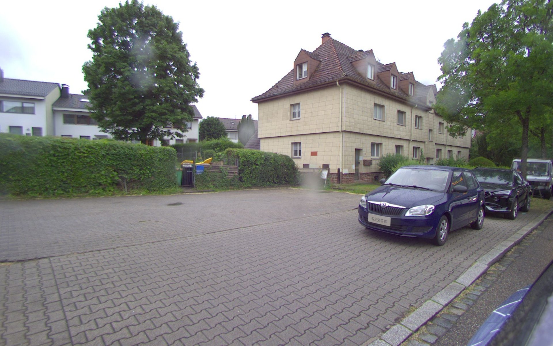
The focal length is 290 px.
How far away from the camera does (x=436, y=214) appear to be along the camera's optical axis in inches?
201

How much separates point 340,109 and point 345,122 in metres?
0.83

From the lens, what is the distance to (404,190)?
5.62m

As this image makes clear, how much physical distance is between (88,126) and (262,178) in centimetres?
3281

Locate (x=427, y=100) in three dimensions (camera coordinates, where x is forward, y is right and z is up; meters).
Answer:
(26.29, 14.23, 6.14)

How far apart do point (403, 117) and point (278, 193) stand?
15175mm

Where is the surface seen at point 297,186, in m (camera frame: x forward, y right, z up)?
(17.31, 1.51, -0.98)

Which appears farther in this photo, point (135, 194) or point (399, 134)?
point (399, 134)

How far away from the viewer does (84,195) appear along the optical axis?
10510 mm

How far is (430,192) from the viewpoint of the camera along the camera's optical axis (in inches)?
215

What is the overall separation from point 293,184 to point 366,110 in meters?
6.75

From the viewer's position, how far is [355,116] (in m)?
18.0

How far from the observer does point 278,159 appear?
57.6ft

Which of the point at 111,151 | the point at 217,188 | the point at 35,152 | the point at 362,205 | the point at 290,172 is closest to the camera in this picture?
the point at 362,205

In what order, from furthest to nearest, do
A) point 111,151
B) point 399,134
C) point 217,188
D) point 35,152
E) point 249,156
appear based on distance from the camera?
point 399,134 > point 249,156 > point 217,188 > point 111,151 > point 35,152

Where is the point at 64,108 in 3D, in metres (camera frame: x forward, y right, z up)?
(36.23, -26.34, 7.47)

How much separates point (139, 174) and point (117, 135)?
1820 cm

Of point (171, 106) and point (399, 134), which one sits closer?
point (399, 134)

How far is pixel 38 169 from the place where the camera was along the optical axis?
974 cm

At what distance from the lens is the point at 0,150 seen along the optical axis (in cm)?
906

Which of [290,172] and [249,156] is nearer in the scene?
[249,156]

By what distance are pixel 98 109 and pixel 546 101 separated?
32.9 metres

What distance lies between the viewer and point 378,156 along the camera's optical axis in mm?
20796
